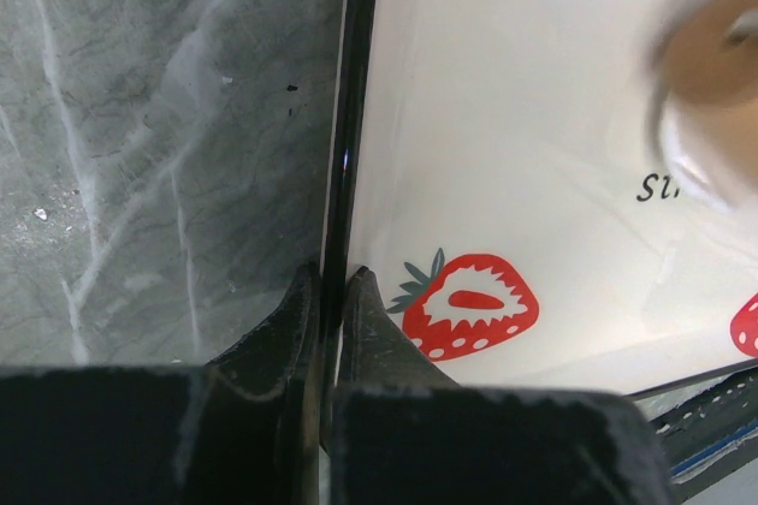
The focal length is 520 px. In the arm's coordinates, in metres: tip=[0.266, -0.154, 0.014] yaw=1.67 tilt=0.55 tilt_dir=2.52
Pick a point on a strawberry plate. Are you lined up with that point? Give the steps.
Strawberry plate: pixel (568, 275)
Spot straight below the gripper: (335, 270)
Offset right in the picture ≈ 0.089 m
Offset up in the picture ≈ -0.022 m
Picture right, in the arm's axes = (cos(yaw), sin(yaw)) = (cos(1.67), sin(1.67)) = (-0.099, 0.995)
Picture up, in the arm's axes = (-sin(yaw), cos(yaw)) = (-0.995, -0.099)
Move = offset right × picture right + offset up × picture up = 0.089 × (-0.099, 0.995) + (-0.022) × (-0.995, -0.099) = (0.013, 0.091) m
Goal = tip + move = (0.266, -0.154) + (0.013, 0.091) = (0.279, -0.063) m
Distance to move = √(0.013² + 0.091²) = 0.092 m
Lined up (within 0.02 m)? 0.092 ≥ 0.02, so no
